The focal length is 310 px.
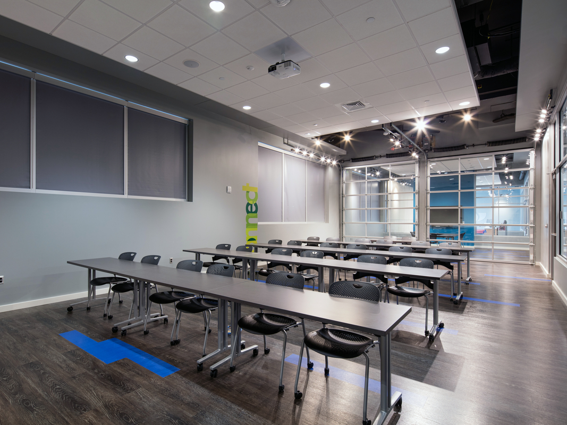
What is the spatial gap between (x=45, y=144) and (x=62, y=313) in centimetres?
280

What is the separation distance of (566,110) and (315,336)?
20.2ft

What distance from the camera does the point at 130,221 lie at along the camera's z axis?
615 cm

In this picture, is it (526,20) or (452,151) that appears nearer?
(526,20)

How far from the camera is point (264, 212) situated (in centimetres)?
981

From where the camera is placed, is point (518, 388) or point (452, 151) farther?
point (452, 151)

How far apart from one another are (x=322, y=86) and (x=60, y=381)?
17.8ft

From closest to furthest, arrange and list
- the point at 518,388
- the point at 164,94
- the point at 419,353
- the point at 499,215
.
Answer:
the point at 518,388, the point at 419,353, the point at 164,94, the point at 499,215

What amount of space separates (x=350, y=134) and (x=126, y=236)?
8.73 metres

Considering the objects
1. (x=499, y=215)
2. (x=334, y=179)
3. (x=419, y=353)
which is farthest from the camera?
(x=334, y=179)

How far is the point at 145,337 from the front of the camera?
12.1 feet

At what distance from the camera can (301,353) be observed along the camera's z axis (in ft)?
8.38

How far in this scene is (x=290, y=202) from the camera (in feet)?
36.1

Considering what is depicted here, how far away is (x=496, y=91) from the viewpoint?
752 centimetres

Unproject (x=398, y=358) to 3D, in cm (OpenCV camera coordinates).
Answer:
(118, 151, 322)

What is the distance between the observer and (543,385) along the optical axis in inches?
107

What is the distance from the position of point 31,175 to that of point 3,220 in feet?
2.65

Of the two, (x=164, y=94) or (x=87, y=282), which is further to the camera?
(x=164, y=94)

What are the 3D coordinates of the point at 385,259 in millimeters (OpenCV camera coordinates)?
(1687, 782, 5182)

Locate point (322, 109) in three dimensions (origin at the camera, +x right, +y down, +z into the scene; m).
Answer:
(0.84, -2.25, 6.75)

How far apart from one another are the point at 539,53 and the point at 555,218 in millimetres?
3927

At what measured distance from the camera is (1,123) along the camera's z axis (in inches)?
180

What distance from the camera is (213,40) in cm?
404
